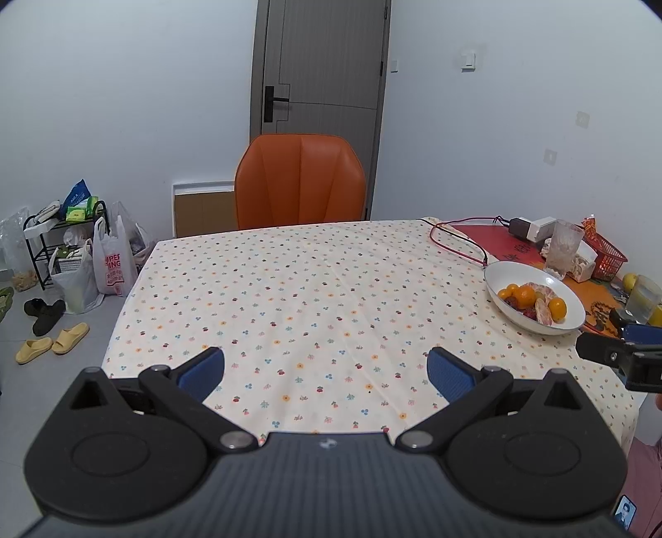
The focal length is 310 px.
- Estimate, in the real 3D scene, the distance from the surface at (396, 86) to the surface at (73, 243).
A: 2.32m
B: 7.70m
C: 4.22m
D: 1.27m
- A
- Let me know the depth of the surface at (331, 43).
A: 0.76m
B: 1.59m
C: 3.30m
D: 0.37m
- B
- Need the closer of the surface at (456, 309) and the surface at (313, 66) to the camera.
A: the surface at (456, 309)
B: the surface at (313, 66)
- A
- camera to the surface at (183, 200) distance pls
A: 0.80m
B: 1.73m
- B
